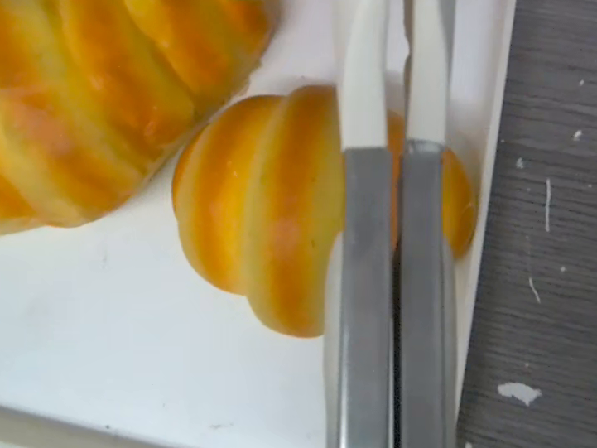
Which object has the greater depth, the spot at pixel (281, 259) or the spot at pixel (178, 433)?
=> The spot at pixel (178, 433)
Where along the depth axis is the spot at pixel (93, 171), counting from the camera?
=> 17.9cm
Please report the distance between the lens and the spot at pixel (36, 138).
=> 17.3cm
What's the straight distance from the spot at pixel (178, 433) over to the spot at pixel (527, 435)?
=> 11.1cm
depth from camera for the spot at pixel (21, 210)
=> 18.8cm
